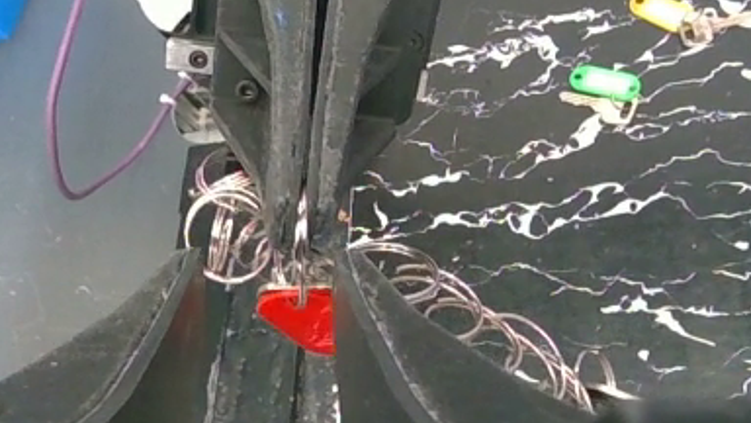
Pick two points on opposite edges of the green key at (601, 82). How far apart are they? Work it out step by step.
Physical size ≈ 4.8 cm
Endpoints: (569, 76), (639, 89)
Apparent size = √((639 - 569)² + (89 - 76)²) = 71 px
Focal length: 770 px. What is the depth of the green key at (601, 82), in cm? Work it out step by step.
Depth = focal length × physical size / apparent size = 770 × 4.8 / 71 = 52.1 cm
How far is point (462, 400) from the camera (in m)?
0.076
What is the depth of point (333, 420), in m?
0.537
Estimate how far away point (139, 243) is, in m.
0.669
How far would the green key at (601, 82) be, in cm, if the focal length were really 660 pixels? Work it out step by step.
Depth = focal length × physical size / apparent size = 660 × 4.8 / 71 = 44.6 cm
